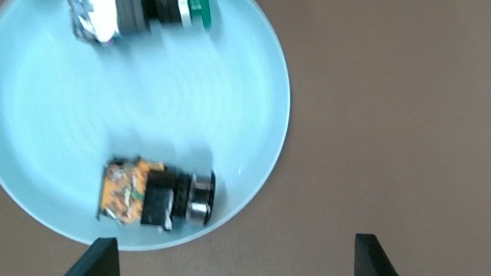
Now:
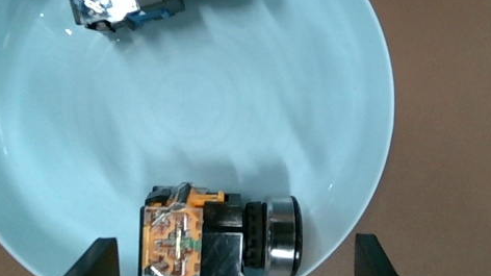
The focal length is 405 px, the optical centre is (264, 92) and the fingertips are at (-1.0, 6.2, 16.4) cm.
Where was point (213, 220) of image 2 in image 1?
[154, 181]
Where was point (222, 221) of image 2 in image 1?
[160, 183]
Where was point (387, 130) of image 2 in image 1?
[283, 131]
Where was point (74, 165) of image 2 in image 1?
[57, 134]
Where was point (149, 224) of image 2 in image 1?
[108, 177]
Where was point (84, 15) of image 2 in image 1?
[81, 30]
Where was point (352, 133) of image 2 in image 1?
[260, 131]
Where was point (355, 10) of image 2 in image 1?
[269, 47]
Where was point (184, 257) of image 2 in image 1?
[131, 205]
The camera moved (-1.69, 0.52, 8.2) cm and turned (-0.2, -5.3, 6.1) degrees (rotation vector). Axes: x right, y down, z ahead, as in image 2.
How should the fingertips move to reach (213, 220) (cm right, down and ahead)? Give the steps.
Match in image 1: (154, 181)
Lens distortion: small
Without the rotation = (154, 181) rotated by (0.2, 5.3, -6.1) degrees = (203, 187)
Parallax in y = 187 − 220 = -33 px
Pixels from centre = 187 − 92 = 95 px
Depth = (focal length × move down − pixels from centre × move ahead) ÷ parallax = (405 × 0.52 − 95 × 8.2) ÷ (-33) = (210.6 − 779) ÷ (-33) = -568.4 ÷ (-33) = 17.2 cm
Right of the camera = (x − centre x) × depth ÷ focal length = (213 − 264) × 17.2 ÷ 405 = -2.2 cm
Down from the camera = (y − centre y) × depth ÷ focal length = (220 − 92) × 17.2 ÷ 405 = 5.4 cm
Offset = (right, down, depth) − fingertips = (-2.2, 5.4, 17.2) − (-1.0, 6.2, 16.4) = (-1.2, -0.8, 0.8) cm
Would closing now pinch that exact spot? maybe
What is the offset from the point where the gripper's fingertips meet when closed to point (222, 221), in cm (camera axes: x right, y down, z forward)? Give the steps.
Match in image 1: (160, 183)
Lens distortion: small
Without the rotation = (160, 183) rotated by (0.2, 5.3, -6.1) degrees = (209, 188)
Parallax in y = 188 − 221 = -33 px
Pixels from centre = 188 − 92 = 96 px
Depth = (focal length × move down − pixels from centre × move ahead) ÷ parallax = (405 × 0.52 − 96 × 8.2) ÷ (-33) = (210.6 − 787.2) ÷ (-33) = -576.6 ÷ (-33) = 17.5 cm
Right of the camera = (x − centre x) × depth ÷ focal length = (222 − 264) × 17.5 ÷ 405 = -1.8 cm
Down from the camera = (y − centre y) × depth ÷ focal length = (221 − 92) × 17.5 ÷ 405 = 5.6 cm
Offset = (right, down, depth) − fingertips = (-1.8, 5.6, 17.5) − (-1.0, 6.2, 16.4) = (-0.8, -0.6, 1.1) cm
Would closing now pinch that exact spot? maybe
